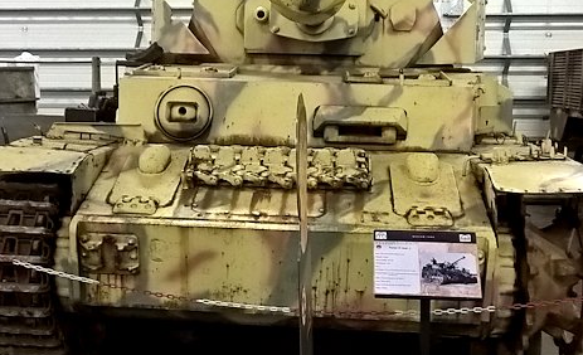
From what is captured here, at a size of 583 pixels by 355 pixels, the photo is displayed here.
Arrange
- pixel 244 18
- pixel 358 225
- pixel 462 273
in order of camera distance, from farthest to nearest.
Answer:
pixel 244 18 → pixel 358 225 → pixel 462 273

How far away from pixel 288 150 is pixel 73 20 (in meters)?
9.76

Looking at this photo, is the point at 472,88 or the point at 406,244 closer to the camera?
the point at 406,244

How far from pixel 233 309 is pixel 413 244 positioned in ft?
4.03

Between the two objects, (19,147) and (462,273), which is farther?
(19,147)

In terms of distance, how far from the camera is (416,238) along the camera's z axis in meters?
3.51

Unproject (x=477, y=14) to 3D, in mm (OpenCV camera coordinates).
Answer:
(1421, -1244, 6033)

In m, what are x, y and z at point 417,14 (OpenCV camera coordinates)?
(0.91, -1.17, 5.71)

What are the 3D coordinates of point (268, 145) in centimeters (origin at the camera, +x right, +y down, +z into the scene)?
(-14, -19, 482)

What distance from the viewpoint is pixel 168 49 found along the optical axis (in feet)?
19.6

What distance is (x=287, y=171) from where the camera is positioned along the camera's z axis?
4.43 meters

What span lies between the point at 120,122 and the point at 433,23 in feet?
7.71

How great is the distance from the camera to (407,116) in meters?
4.73

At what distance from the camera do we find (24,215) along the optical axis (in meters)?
4.32

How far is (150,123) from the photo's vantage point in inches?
195

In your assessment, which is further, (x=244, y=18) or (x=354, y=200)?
(x=244, y=18)

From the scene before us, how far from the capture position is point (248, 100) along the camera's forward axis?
483 centimetres

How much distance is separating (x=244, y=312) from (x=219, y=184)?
71 cm

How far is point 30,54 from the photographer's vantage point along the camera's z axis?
1273 cm

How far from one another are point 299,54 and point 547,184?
2.23 metres

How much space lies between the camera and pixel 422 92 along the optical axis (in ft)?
15.6

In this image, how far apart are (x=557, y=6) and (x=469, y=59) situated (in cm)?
726

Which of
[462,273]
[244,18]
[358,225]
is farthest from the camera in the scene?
[244,18]
